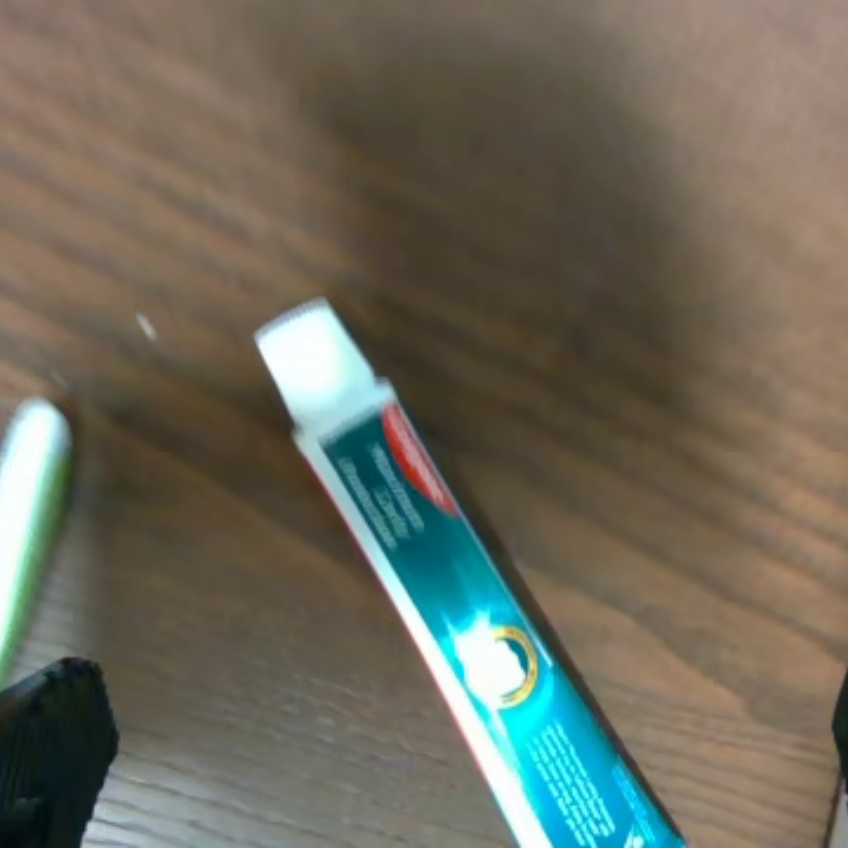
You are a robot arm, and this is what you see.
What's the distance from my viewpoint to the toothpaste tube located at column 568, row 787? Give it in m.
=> 0.151 metres
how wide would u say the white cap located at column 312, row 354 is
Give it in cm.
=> 1.6 centimetres
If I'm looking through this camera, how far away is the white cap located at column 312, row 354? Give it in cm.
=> 14.2 centimetres
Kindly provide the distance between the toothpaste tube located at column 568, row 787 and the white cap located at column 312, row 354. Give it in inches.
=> 3.9 inches
